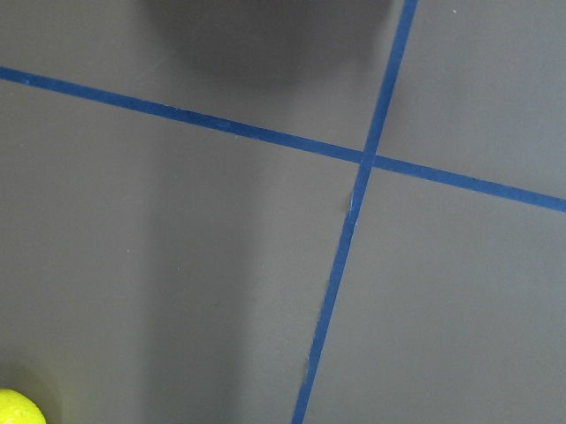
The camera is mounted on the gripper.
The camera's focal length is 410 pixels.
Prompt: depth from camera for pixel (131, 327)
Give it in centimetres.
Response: 36.4

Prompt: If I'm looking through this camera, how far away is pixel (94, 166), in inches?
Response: 13.6

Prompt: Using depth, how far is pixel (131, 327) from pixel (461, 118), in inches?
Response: 13.1

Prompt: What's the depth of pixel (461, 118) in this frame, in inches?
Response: 12.9

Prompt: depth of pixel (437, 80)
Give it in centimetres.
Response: 32.5

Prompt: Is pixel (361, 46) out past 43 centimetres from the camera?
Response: no

